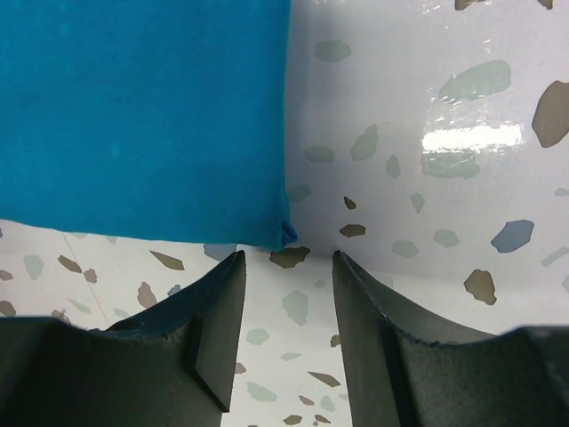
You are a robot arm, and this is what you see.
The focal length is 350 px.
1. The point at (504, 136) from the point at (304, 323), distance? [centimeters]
Looks like 11.8 centimeters.
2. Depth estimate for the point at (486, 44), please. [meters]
Looks like 0.105 meters.
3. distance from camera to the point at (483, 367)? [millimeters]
40 millimeters from the camera.
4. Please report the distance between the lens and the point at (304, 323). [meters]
About 0.174 meters from the camera.
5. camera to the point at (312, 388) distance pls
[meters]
0.197 meters, roughly.
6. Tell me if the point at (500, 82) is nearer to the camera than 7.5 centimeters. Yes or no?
no
